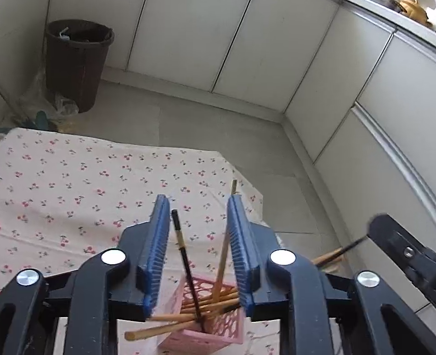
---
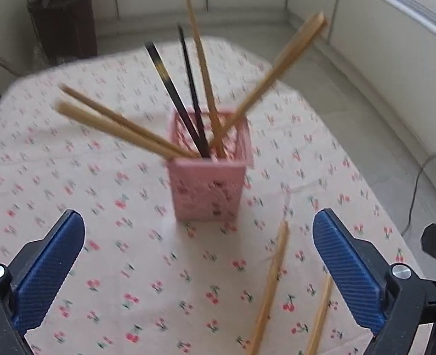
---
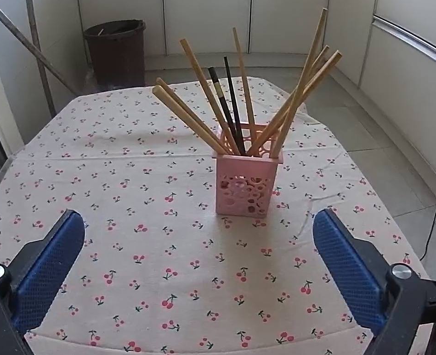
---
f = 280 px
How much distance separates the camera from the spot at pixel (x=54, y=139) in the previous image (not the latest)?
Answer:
0.372 m
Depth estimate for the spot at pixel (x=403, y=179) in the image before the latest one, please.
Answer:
0.695 m
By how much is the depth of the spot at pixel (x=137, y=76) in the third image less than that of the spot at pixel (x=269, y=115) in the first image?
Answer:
0.350 m
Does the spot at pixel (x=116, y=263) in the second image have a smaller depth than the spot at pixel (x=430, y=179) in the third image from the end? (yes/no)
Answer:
Yes
